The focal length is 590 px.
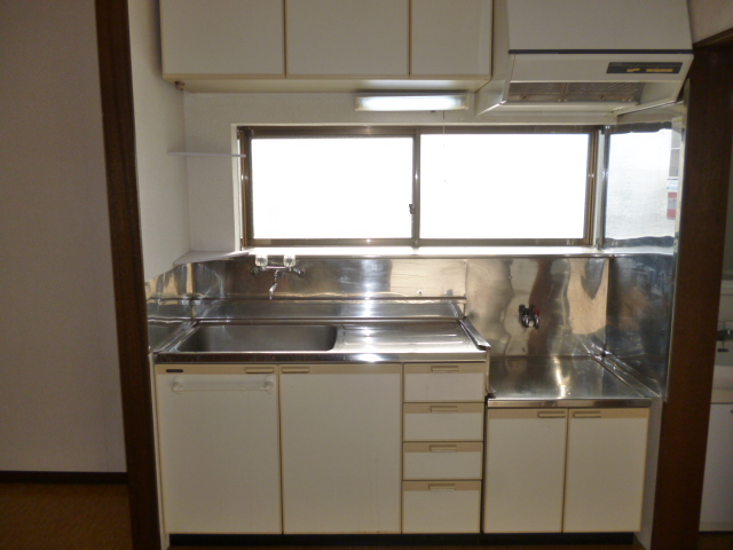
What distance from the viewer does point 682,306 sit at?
2357 millimetres

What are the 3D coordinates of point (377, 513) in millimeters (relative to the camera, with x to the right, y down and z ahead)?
(48, 1049, 2582)

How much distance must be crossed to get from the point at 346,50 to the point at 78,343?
6.60 feet

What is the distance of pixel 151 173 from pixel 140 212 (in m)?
0.25

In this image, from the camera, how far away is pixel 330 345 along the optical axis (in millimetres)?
2973

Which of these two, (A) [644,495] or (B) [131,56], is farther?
(A) [644,495]

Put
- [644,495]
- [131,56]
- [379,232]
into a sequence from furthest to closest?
[379,232] > [644,495] > [131,56]

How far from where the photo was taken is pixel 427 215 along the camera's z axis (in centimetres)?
316

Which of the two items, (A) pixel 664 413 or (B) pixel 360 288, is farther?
(B) pixel 360 288

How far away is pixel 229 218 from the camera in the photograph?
119 inches

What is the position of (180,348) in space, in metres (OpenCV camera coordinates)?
(-0.83, 0.33, 2.63)

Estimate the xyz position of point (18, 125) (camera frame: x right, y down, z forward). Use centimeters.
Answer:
(-172, -74, 290)

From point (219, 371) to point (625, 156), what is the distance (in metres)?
2.11

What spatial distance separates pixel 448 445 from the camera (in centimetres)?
253

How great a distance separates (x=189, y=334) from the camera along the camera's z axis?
2.82m

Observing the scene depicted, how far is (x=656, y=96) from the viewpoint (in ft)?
7.88

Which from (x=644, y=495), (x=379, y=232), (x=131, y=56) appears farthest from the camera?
(x=379, y=232)

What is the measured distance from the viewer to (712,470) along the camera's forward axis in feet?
8.50

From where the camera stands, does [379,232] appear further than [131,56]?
Yes

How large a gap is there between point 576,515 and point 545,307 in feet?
3.27

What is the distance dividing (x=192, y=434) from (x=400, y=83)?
1785 mm

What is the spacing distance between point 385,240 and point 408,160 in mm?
436

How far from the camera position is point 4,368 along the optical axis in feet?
10.1
